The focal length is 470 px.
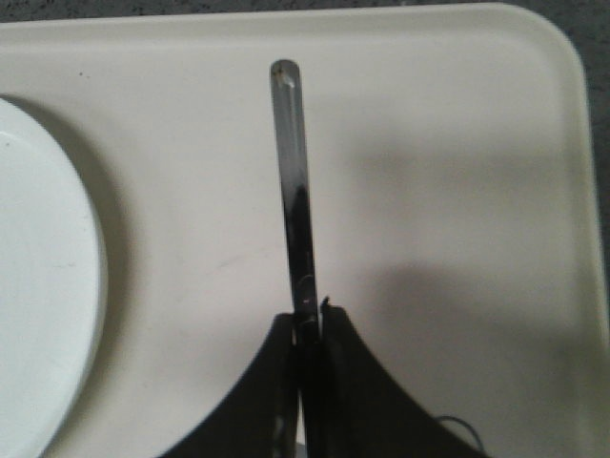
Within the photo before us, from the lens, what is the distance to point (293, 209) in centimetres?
9.2

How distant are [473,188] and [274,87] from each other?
0.123 m

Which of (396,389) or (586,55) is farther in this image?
(586,55)

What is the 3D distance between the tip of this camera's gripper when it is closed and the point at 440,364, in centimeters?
8.0

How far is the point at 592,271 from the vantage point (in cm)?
16.8

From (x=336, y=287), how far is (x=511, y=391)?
0.237 feet

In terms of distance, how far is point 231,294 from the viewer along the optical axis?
19.2 centimetres

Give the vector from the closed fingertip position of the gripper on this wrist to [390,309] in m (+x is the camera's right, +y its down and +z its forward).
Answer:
(0.031, 0.004, 0.066)

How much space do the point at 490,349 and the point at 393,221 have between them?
0.059 metres

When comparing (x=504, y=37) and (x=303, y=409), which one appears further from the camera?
(x=504, y=37)

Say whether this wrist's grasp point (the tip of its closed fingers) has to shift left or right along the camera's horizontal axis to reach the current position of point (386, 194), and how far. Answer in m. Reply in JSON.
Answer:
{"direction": "right", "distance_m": 0.032}

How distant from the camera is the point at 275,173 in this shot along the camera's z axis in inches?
7.88

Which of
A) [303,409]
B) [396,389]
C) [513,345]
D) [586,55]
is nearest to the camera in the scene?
[396,389]

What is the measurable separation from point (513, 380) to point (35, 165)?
0.217 meters

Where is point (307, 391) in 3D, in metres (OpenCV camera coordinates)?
(0.001, 0.037, 0.102)

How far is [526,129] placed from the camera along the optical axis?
7.44 inches

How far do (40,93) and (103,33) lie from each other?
0.041 metres

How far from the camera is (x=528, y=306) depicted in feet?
0.574

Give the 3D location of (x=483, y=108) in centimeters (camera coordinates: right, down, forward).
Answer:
(7.4, -4.5, 19.3)

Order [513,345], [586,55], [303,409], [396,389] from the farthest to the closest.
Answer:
[586,55], [513,345], [303,409], [396,389]

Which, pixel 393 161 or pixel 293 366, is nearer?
pixel 293 366

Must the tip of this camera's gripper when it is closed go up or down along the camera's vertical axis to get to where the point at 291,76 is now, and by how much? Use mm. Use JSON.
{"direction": "up", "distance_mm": 58}

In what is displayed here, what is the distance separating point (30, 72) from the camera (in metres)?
0.226

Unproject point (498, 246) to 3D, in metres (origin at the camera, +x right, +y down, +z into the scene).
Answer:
(0.076, 0.011, 0.181)

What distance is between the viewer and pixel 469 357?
0.175 m

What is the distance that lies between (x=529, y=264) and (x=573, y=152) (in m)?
0.046

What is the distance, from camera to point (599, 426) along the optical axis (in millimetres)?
163
